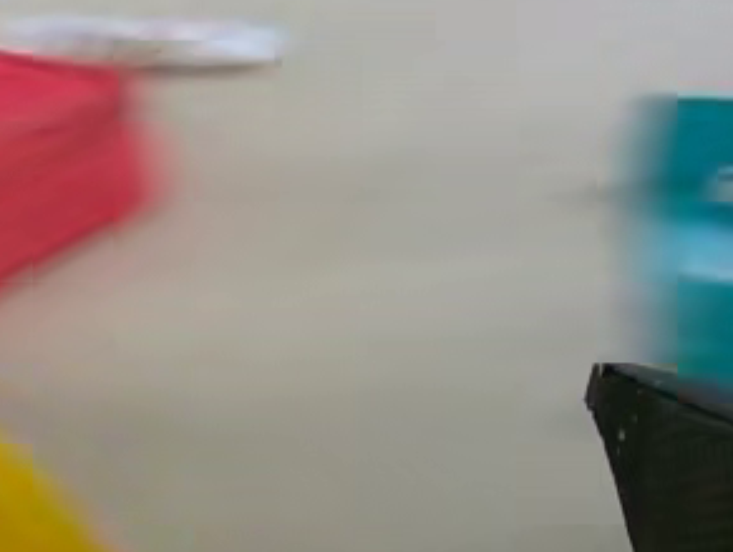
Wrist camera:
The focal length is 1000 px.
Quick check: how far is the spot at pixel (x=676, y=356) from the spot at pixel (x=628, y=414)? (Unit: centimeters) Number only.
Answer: 23.2
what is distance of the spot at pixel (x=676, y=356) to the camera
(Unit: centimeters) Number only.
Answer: 31.9
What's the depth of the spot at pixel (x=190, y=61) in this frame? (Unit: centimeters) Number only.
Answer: 60.3
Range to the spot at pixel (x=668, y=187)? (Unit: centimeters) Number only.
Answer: 43.8
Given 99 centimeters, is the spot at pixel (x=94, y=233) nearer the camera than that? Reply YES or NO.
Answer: YES
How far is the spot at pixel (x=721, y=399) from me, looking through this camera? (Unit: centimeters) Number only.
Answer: 8.8
